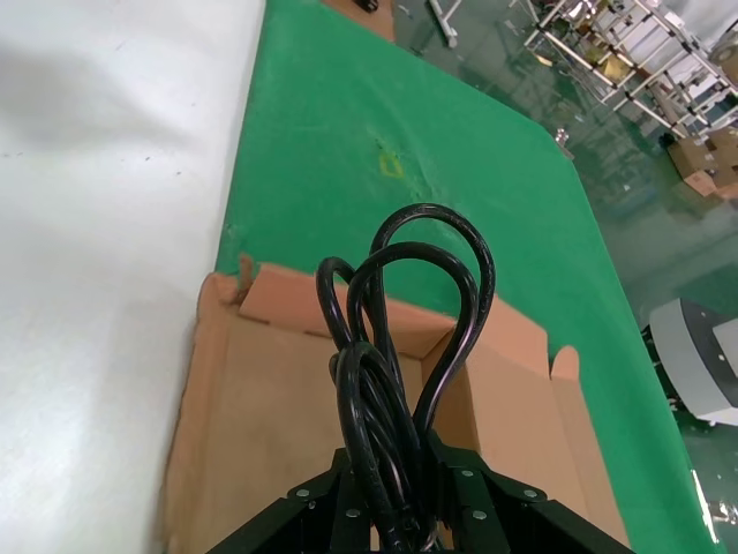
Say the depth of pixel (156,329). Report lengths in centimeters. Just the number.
30.9
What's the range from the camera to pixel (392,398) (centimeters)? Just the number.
14.1
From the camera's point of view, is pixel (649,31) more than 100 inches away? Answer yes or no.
yes
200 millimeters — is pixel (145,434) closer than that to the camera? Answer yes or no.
no
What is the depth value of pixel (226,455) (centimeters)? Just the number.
28.6
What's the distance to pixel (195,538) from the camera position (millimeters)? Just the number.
254
